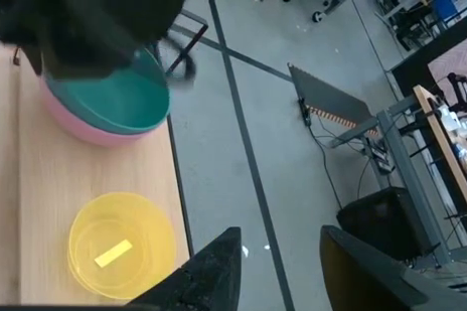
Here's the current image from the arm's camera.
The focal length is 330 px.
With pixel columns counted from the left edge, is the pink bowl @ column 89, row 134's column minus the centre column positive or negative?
negative
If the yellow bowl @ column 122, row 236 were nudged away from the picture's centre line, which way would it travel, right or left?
left
